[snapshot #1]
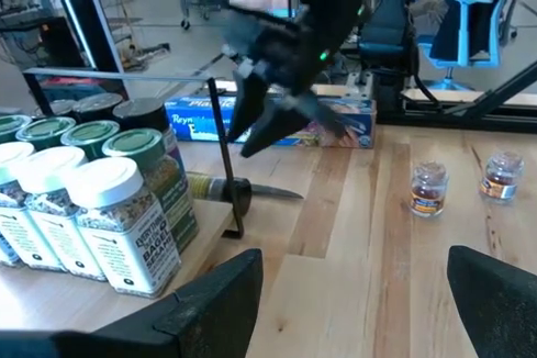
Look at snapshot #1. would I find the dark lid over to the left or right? left
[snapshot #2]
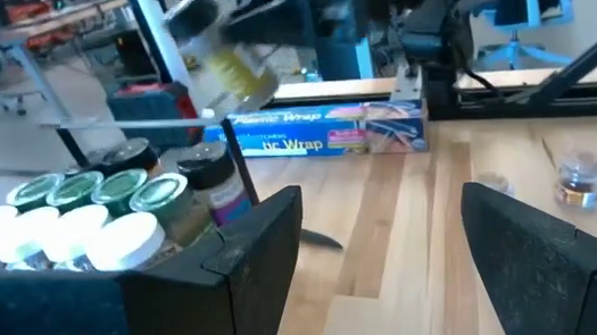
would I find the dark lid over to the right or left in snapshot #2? left
